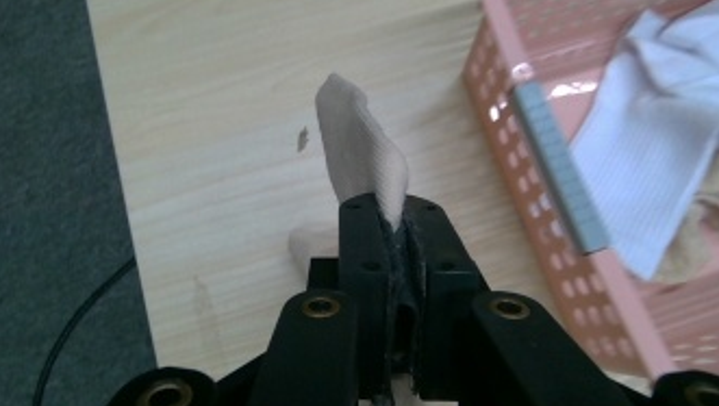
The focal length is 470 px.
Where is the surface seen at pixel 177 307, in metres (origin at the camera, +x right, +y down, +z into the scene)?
(-0.102, 0.059, 0.260)

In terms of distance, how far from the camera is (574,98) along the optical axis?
0.302 m

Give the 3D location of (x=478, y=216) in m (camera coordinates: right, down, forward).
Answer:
(0.071, 0.008, 0.282)

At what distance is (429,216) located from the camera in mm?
108

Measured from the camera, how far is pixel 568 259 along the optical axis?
23.9 cm

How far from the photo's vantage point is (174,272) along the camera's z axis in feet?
0.872

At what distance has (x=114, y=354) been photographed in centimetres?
84.7

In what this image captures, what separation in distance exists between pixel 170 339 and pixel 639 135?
29.4 centimetres

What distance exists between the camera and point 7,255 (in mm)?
895

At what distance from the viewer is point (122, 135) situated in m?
0.289

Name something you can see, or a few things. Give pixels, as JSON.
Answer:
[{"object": "beige sock", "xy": [361, 146]}]

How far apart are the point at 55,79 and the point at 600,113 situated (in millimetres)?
1094

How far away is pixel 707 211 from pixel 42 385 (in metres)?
1.007

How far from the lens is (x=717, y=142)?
0.846 feet

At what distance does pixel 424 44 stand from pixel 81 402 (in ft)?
2.873

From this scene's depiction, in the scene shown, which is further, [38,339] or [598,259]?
[38,339]

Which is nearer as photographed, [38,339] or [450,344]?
[450,344]

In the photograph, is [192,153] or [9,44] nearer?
[192,153]
